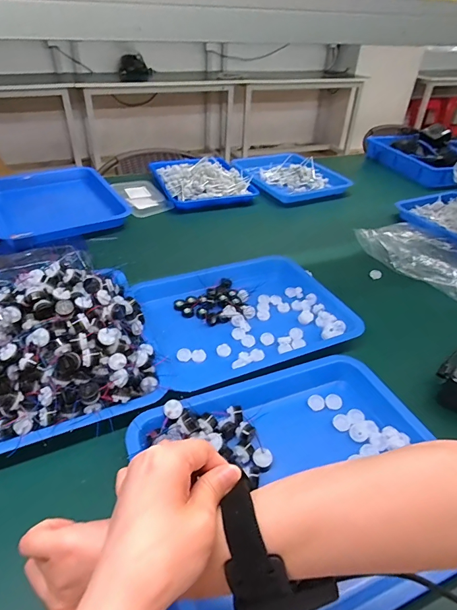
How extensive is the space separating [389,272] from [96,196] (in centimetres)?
75.8

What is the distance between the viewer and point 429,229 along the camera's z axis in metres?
0.959

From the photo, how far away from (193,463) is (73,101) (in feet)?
9.198

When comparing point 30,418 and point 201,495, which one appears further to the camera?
point 30,418

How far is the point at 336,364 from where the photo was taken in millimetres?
535

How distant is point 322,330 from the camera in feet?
2.056

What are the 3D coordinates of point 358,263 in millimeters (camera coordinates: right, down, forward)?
(269, -87, 795)

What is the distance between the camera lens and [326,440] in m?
0.463

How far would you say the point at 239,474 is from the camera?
256mm

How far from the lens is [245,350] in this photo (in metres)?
0.578

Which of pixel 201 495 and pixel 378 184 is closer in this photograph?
pixel 201 495

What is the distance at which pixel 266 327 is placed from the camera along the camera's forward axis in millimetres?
616

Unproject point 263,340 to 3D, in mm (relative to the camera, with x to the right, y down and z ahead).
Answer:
(54, 56, 592)

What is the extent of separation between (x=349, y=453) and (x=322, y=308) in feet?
0.860

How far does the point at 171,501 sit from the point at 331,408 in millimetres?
334

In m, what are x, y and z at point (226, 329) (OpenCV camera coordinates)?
(-0.003, 0.039, 0.607)

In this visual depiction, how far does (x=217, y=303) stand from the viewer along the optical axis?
0.646m

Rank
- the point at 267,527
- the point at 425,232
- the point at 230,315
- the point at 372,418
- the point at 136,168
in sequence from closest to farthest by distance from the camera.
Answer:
the point at 267,527
the point at 372,418
the point at 230,315
the point at 425,232
the point at 136,168

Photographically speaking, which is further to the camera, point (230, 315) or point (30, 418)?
point (230, 315)

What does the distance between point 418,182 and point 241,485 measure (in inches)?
54.28

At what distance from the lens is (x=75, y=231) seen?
2.654 ft

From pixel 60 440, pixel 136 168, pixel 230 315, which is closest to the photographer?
pixel 60 440

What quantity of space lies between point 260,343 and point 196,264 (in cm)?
54.8
